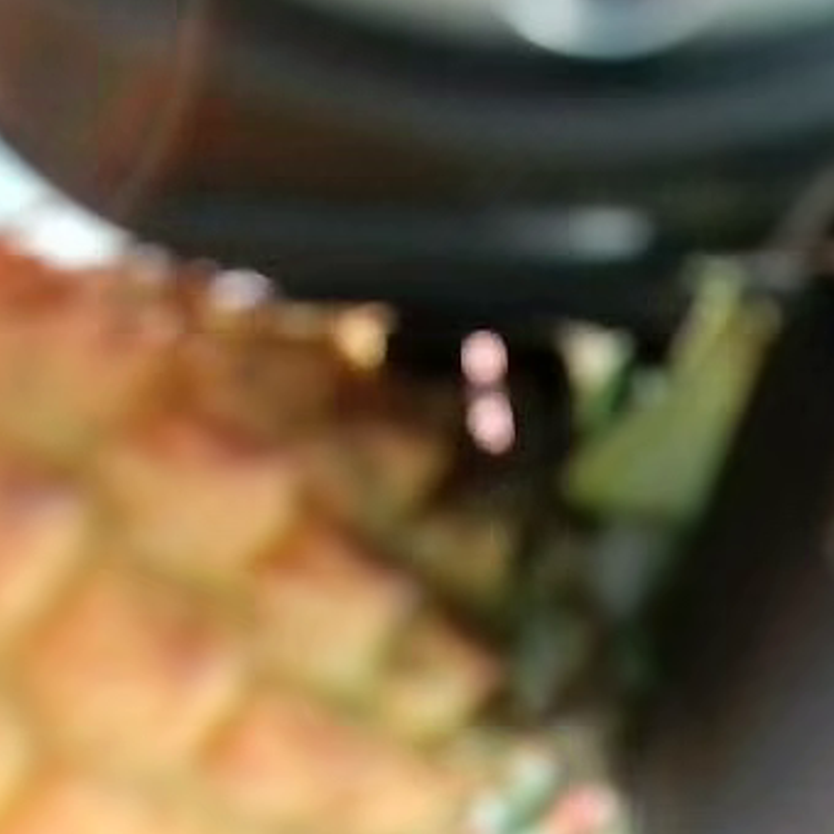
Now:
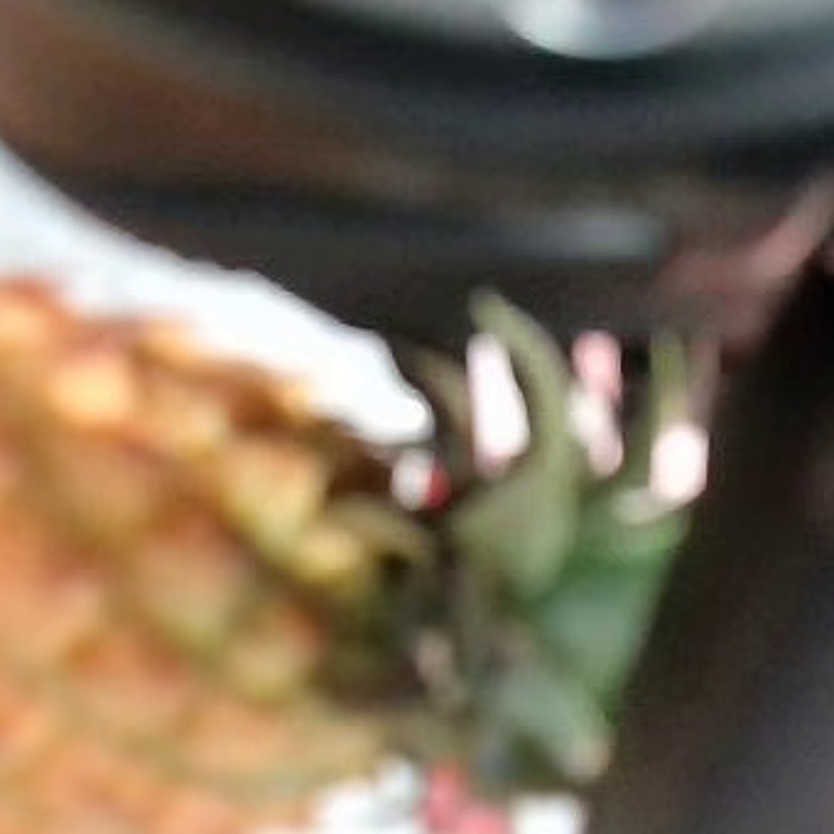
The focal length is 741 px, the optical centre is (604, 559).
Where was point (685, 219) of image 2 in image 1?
on the gripper
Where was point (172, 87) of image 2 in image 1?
on the gripper
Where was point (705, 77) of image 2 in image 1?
on the gripper
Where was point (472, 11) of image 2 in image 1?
on the gripper
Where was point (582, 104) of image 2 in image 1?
on the gripper
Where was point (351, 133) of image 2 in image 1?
on the gripper
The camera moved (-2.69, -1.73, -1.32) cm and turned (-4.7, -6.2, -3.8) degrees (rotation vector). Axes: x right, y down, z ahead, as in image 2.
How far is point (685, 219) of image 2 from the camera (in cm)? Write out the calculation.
In image 1: it moves with the camera, so can't triangulate
Depth by eye ≈ 5.0 cm
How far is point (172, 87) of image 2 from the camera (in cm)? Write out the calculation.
In image 1: it moves with the camera, so can't triangulate
Depth by eye ≈ 4.4 cm
